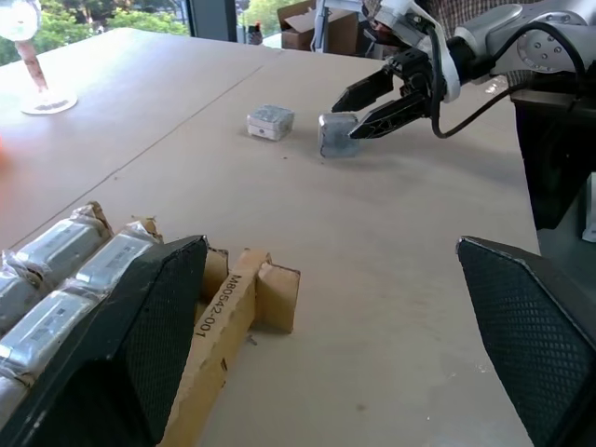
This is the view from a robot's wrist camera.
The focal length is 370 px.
- deeper of pixel (295, 251) and pixel (60, 300): Pixel (295, 251)
- front-most of pixel (420, 101), pixel (244, 310): Pixel (244, 310)
- distance from camera to pixel (295, 351): 21.1 centimeters
- camera-to-pixel (518, 313) distance: 7.5 centimeters
- pixel (177, 115) z-depth: 44.6 centimeters
